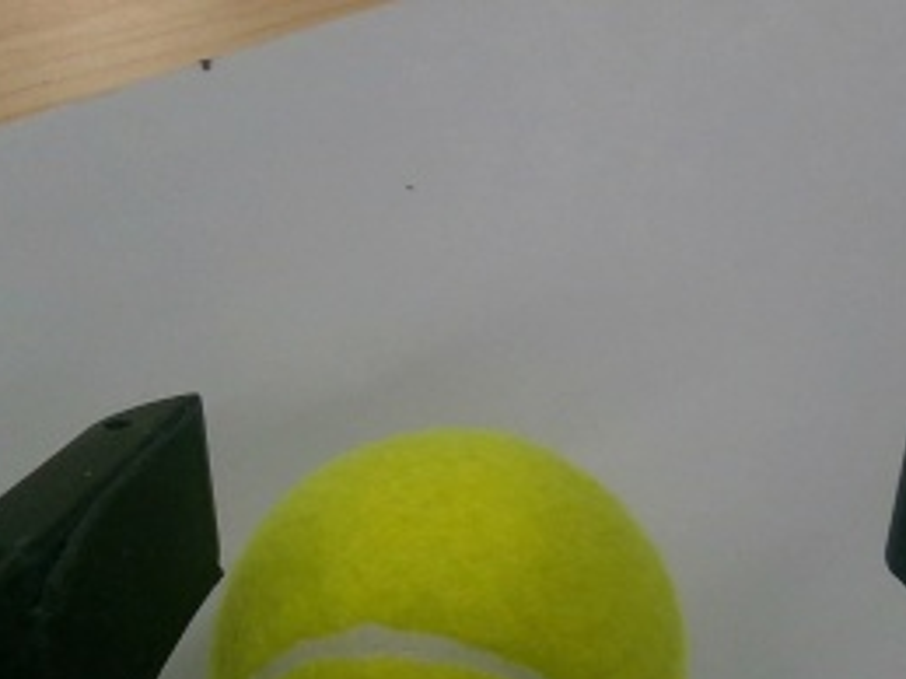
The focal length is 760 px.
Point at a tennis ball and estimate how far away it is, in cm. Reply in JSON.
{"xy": [449, 656], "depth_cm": 8.1}
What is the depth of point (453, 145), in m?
0.188
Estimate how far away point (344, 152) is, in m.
0.180
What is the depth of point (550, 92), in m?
0.201
